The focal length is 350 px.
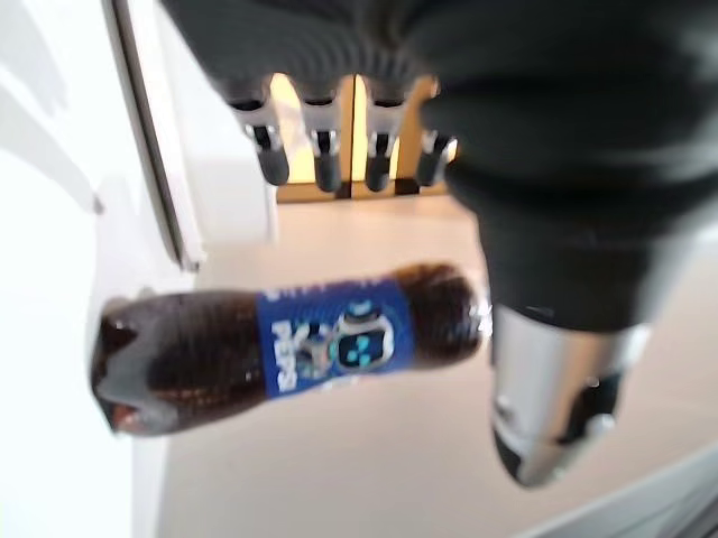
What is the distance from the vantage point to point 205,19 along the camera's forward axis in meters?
0.073

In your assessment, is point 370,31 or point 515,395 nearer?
point 370,31

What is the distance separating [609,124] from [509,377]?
0.069 metres

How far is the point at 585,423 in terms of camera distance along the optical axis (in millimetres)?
98

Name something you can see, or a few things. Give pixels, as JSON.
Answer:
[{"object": "bottle", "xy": [282, 352]}]

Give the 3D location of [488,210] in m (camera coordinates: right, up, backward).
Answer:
(0.024, 0.016, -0.069)

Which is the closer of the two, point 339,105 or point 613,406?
point 613,406

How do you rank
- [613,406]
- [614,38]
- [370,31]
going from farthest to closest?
[613,406]
[370,31]
[614,38]

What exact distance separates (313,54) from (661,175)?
0.231 ft

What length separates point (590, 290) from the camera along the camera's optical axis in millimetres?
70

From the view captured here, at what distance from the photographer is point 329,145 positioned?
0.591 ft

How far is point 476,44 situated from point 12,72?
17.4 centimetres

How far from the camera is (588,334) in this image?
3.07 inches

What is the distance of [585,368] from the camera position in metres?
0.084

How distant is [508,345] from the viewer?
9.4cm

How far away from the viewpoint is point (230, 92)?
0.113 metres

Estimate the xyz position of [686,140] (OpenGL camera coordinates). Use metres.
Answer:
(0.046, 0.021, -0.050)

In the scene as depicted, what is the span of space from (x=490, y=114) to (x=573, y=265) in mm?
32
